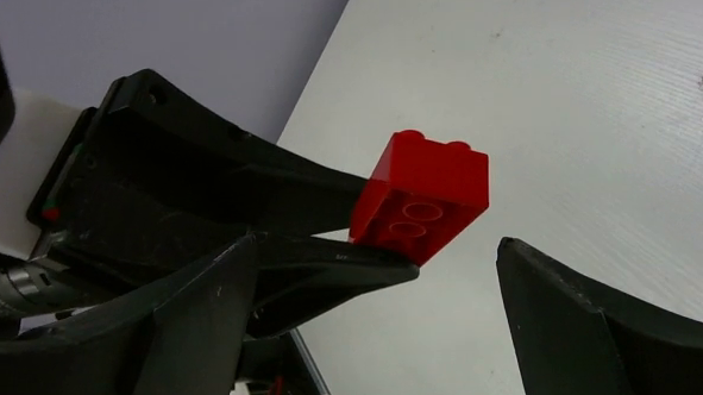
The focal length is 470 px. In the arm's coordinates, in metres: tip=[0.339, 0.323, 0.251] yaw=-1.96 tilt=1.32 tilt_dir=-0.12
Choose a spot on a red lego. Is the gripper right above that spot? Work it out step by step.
Red lego: pixel (425, 192)
Going straight down, the gripper lands at: (643, 301)
Offset right in the picture: about 0.023 m, ignoring height (the point only appears left of the landing spot because of the viewpoint)
Offset up in the picture: about 0.013 m
Picture right, in the arm's axes = (cos(yaw), sin(yaw)) = (cos(-1.96), sin(-1.96)) = (-0.379, -0.925)
Picture up, in the arm's axes = (-sin(yaw), cos(yaw)) = (0.925, -0.379)
Move = offset right * picture right + offset up * picture up = 0.023 * (-0.379, -0.925) + 0.013 * (0.925, -0.379) = (0.003, -0.026) m
Target = tip + move = (0.339, 0.323) + (0.003, -0.026) = (0.342, 0.297) m
Length of the move = sqrt(0.003^2 + (-0.026)^2) = 0.026 m
Lined up (within 0.02 m)? 0.026 >= 0.02, so no
